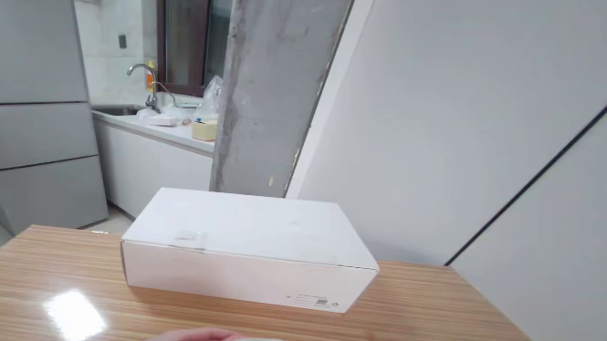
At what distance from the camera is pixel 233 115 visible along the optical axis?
0.773 m

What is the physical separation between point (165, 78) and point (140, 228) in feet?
6.510

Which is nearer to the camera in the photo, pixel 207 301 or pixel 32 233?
pixel 207 301

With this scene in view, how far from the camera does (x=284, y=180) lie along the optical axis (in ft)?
2.436

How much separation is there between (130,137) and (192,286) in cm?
124.3

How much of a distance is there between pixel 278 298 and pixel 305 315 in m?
0.053

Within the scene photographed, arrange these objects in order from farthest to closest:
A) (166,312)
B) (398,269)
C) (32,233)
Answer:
1. (398,269)
2. (32,233)
3. (166,312)

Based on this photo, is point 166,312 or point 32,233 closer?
point 166,312

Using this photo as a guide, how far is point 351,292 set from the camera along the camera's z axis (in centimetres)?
41.4

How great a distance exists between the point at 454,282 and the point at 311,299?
1.027 feet

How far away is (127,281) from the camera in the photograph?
1.156ft

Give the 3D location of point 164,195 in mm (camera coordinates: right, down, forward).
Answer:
(-257, 55, 507)

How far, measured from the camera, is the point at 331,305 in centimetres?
42.4

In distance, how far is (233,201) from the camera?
1.791ft

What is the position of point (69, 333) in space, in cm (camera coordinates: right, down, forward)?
(-28.5, 27.2, 25.0)

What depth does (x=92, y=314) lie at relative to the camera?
286 mm

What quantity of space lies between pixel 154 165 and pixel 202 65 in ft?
3.007

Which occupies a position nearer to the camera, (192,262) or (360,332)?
(192,262)

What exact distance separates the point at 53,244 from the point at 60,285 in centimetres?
13.7

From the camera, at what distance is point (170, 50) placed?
6.223ft

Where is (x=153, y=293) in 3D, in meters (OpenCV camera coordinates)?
(-0.214, 0.243, 0.357)

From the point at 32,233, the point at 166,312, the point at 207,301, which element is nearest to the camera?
the point at 166,312

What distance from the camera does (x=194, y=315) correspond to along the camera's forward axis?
0.339m
